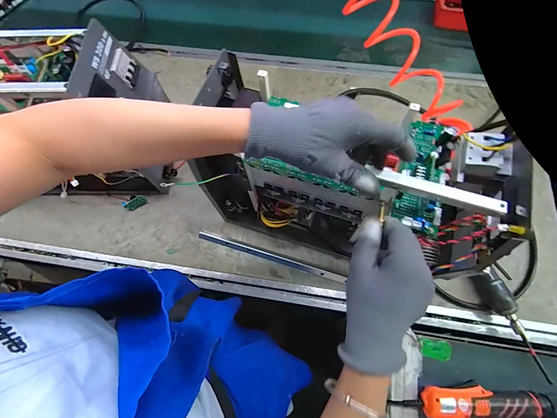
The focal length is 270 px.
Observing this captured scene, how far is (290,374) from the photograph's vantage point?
49.4 centimetres

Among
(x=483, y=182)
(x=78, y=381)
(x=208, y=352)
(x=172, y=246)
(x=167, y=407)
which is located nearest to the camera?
(x=78, y=381)

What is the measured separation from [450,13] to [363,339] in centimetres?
101.4

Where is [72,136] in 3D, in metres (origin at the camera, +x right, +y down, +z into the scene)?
(-0.177, -0.063, 0.235)

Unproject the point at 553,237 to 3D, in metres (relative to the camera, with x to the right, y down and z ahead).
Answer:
(0.610, 0.064, 0.607)

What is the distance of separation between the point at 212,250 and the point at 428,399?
490 mm

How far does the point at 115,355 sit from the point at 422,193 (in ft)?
1.19

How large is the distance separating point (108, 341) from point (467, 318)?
0.63 metres

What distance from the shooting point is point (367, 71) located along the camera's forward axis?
79.1cm

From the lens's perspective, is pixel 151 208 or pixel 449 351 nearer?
pixel 449 351

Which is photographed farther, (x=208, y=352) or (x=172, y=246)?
(x=172, y=246)

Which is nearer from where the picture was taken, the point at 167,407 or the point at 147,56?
the point at 167,407

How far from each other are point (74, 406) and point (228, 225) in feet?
1.55

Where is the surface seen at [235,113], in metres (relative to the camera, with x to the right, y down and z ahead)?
(-0.040, -0.088, 0.253)

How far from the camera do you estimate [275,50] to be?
846 mm

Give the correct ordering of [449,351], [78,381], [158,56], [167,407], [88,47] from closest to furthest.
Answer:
[78,381], [167,407], [88,47], [449,351], [158,56]

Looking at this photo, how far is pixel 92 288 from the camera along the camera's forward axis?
228 mm

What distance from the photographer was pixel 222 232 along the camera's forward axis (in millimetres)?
630

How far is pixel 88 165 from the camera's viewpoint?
255mm

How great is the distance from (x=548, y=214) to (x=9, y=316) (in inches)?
35.93

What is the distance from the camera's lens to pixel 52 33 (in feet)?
1.47

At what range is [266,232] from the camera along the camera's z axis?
0.62 meters

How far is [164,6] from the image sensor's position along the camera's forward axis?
3.159 ft
